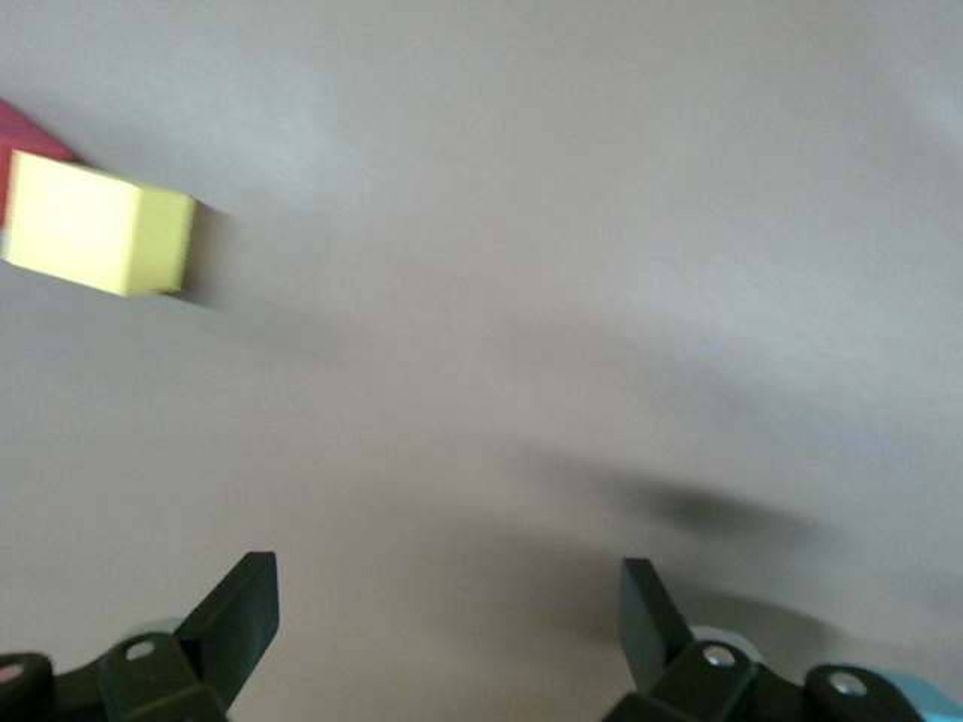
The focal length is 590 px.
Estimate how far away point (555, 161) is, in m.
0.363
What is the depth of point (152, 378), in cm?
38.7
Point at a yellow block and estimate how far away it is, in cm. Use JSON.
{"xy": [95, 229], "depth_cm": 31.1}
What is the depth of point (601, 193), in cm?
36.8
